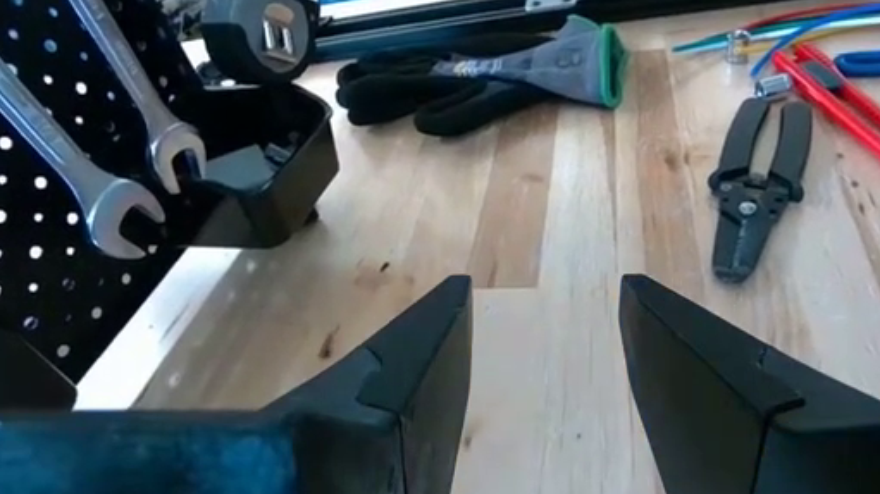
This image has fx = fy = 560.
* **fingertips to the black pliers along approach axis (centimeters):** 20.1
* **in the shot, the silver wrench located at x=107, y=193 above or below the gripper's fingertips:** above
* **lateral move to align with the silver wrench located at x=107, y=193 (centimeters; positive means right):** -15.4
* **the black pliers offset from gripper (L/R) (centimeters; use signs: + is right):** 13.1
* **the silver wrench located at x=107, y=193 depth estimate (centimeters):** 20.1
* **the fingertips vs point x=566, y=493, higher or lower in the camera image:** higher
